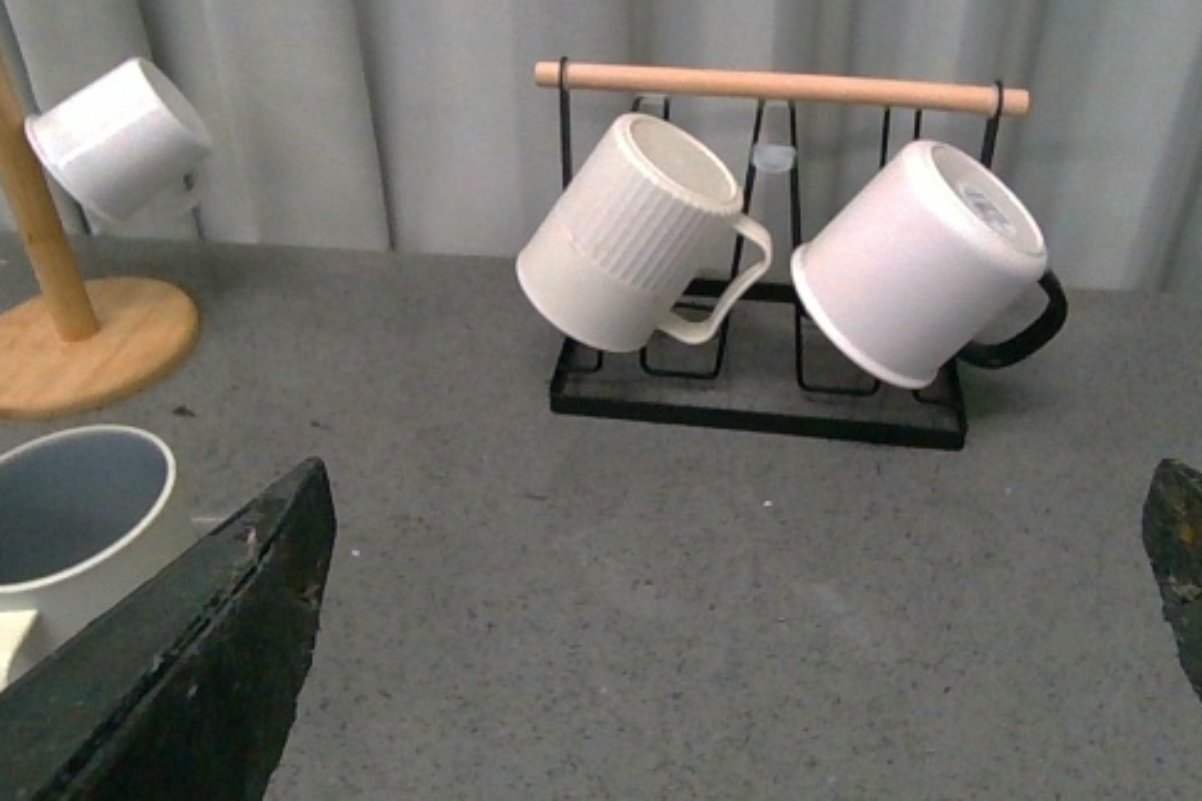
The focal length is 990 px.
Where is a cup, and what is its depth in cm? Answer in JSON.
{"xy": [650, 207], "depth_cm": 45.8}
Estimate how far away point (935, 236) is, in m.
0.433
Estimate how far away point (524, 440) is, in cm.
52.6
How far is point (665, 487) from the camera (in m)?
0.496
